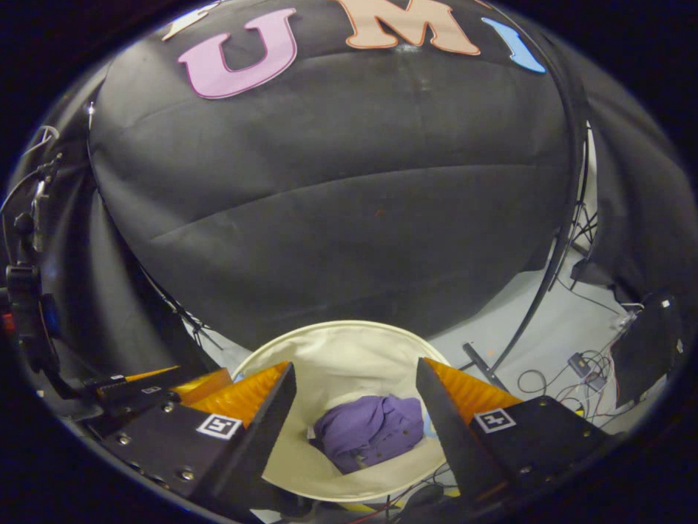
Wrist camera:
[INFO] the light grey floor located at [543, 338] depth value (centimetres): 78.8
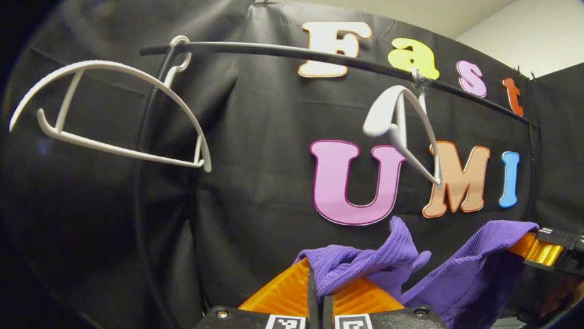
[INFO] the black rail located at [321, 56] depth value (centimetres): 25.1
